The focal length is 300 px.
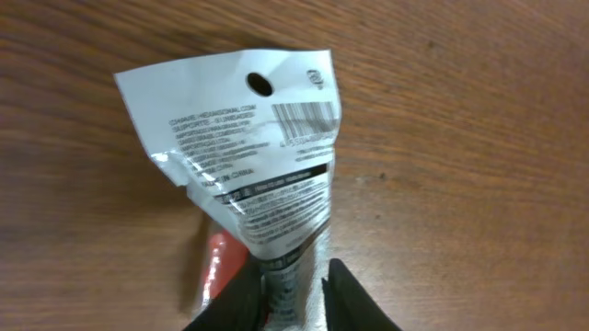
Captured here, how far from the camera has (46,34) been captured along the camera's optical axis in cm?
8.9

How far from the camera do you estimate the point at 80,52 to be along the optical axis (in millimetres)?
93

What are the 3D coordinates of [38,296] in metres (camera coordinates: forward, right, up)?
(0.097, -0.083, -0.043)

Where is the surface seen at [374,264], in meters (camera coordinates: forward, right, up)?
(0.148, 0.041, -0.050)

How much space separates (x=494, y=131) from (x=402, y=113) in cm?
6.8

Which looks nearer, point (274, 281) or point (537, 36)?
point (274, 281)

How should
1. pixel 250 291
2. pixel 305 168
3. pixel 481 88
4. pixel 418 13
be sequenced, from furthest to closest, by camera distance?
pixel 481 88, pixel 418 13, pixel 305 168, pixel 250 291

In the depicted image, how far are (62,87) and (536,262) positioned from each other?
10.88 inches

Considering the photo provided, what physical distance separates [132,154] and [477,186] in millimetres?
174

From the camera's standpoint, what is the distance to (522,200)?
7.32 inches

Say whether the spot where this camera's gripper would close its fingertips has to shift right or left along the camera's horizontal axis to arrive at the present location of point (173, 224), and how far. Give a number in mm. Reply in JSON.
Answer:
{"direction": "left", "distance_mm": 44}

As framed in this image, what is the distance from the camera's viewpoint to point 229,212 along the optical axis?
8.6 cm

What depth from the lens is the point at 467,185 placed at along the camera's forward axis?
0.17 m

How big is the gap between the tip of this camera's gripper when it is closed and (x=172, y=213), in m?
0.05

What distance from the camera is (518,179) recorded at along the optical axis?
18.2cm

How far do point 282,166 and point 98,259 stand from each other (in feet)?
0.24

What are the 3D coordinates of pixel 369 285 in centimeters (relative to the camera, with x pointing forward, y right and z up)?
(14.9, 3.9, -6.0)

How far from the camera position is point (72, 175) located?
96 millimetres

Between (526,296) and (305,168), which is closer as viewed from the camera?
(305,168)

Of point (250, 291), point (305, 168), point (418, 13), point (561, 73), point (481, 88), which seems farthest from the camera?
point (561, 73)

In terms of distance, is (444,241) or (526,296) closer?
(444,241)

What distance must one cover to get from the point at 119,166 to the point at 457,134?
0.16 meters

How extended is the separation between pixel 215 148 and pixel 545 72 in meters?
0.20

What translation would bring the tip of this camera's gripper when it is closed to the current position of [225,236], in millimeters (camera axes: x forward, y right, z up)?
(21, -25, 7)

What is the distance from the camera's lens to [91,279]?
0.10 meters

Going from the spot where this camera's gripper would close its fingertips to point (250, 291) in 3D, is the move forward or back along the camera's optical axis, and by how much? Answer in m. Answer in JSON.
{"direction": "back", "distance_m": 0.021}

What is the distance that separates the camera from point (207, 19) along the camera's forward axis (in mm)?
105
